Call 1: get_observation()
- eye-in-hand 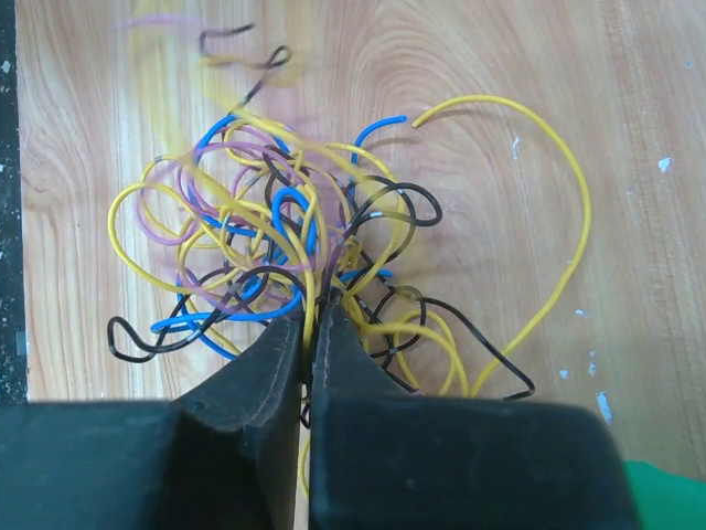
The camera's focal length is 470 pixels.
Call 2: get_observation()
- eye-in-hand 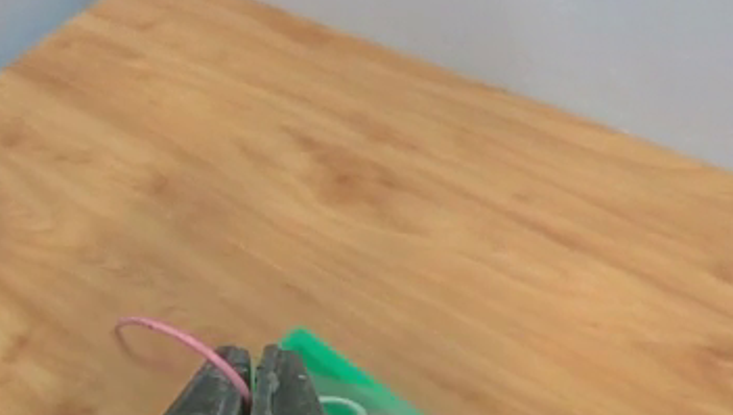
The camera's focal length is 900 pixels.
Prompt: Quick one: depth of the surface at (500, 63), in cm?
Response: Its depth is about 76.0 centimeters.

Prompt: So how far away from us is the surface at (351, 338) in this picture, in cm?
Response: Looks like 62.1 centimeters.

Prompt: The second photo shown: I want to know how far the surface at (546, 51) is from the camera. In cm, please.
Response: It's roughly 71.9 centimeters from the lens.

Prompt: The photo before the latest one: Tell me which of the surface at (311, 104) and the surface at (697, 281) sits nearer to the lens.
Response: The closer one is the surface at (697, 281).

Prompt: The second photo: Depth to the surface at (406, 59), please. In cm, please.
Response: Roughly 82.5 centimeters.

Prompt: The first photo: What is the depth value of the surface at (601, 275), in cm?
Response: That's 13.9 centimeters.

